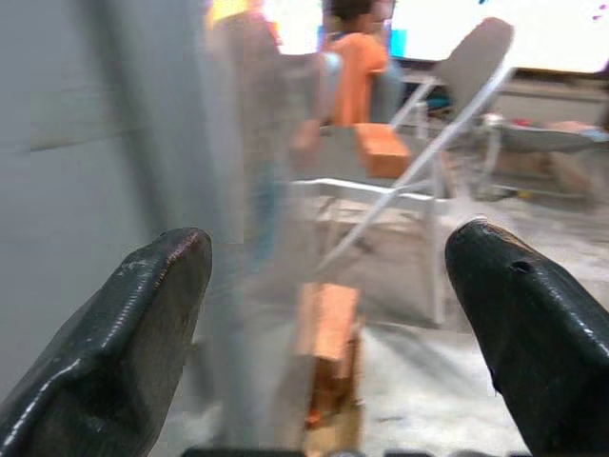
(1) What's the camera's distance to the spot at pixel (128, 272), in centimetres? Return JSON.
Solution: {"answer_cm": 7.0}
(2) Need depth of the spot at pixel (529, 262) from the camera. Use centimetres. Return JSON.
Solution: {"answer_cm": 7.2}
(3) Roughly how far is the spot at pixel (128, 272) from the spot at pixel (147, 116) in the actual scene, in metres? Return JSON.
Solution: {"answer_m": 0.108}
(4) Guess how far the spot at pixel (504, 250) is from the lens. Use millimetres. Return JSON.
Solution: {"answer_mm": 79}
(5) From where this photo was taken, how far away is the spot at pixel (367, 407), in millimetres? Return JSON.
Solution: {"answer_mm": 870}
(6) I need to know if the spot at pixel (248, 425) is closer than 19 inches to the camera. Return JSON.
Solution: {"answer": true}
